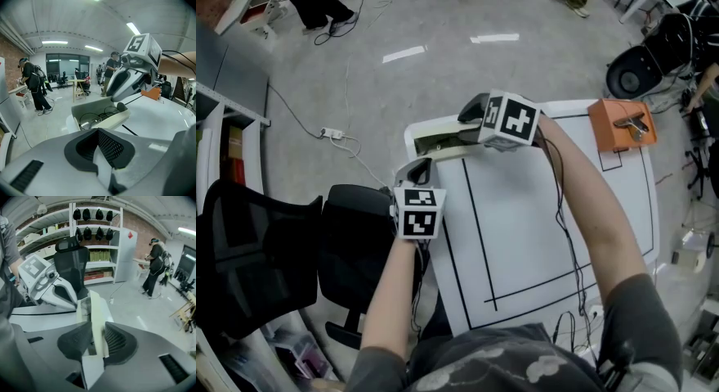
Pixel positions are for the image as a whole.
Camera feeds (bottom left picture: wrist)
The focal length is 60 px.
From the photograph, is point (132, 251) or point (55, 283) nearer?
point (55, 283)

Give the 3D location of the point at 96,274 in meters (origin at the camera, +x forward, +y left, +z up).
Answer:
(1.609, 0.041, 0.555)

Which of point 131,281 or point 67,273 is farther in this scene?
point 131,281

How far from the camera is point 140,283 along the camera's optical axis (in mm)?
1778

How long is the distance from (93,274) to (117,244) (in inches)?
39.83

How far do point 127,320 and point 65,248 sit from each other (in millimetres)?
1419

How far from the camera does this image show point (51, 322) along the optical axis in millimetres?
159

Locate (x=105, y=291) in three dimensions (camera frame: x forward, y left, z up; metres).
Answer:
(1.517, -0.207, 0.066)

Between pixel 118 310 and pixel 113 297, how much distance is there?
0.362 meters

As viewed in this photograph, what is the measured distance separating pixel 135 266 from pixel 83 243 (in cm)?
175.3

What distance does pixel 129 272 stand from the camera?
1.669m

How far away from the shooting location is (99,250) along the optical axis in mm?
1350

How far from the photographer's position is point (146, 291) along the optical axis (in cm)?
146.3

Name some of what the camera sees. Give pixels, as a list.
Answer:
- raised cream lid (96,311)

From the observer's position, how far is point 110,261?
5.150 feet

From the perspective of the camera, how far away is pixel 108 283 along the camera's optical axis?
5.819 ft

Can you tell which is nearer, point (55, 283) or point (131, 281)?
point (55, 283)

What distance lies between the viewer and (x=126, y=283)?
1.773 metres
